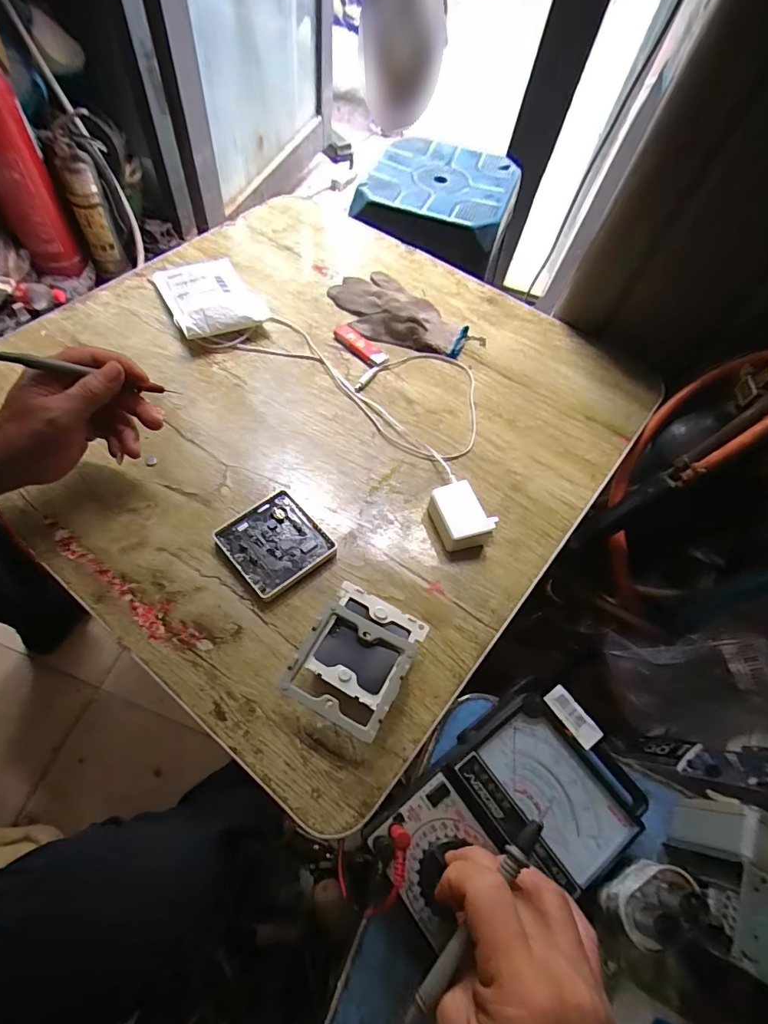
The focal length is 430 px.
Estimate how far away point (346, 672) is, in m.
0.338
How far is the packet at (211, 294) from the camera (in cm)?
56.2
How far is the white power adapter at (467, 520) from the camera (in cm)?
42.7
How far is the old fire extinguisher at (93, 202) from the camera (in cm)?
114.2
